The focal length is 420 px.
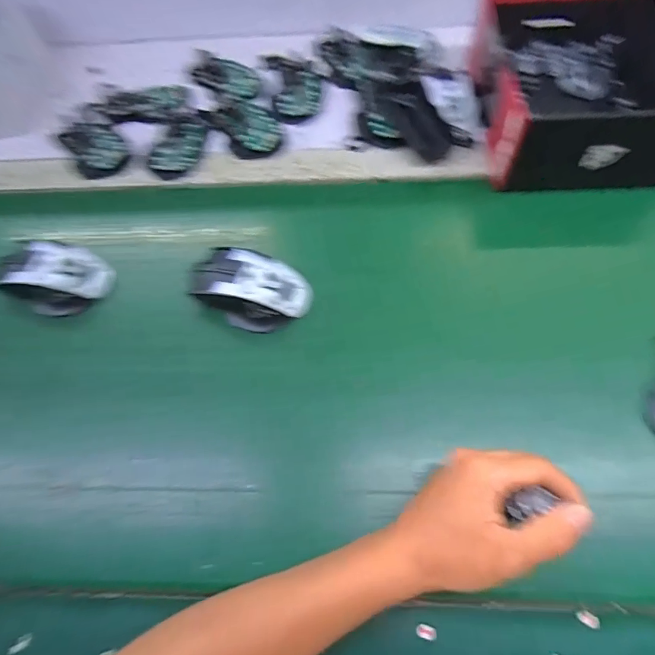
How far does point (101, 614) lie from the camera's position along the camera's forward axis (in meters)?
0.354

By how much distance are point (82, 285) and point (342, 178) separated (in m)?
0.299

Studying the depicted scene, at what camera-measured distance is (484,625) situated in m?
0.286

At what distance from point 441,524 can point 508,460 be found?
60mm

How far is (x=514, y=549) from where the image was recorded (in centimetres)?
24.2

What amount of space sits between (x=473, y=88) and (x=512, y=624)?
52.4 cm

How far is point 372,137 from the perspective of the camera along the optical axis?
499mm

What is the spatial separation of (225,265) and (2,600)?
303mm

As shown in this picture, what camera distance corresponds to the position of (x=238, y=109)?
20.78 inches

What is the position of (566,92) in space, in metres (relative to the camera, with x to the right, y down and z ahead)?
(0.290, -0.285, 0.508)

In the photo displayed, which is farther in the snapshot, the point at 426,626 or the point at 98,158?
the point at 98,158

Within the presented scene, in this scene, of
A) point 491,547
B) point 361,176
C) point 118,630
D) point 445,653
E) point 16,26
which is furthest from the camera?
point 16,26

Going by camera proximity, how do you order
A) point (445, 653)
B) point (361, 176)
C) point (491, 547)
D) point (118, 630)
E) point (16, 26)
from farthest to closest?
point (16, 26)
point (361, 176)
point (118, 630)
point (445, 653)
point (491, 547)

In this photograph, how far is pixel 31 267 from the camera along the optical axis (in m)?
0.403

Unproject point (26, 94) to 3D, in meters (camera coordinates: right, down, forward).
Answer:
(-0.437, -0.339, 0.607)

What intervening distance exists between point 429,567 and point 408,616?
0.065m

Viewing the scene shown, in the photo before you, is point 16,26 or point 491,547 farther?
point 16,26

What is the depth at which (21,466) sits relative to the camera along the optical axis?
0.409m

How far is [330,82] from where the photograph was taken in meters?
0.555

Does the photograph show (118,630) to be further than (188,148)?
No

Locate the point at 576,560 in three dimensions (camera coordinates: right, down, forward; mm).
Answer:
(188, 176, 316)

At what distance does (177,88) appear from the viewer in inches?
22.04
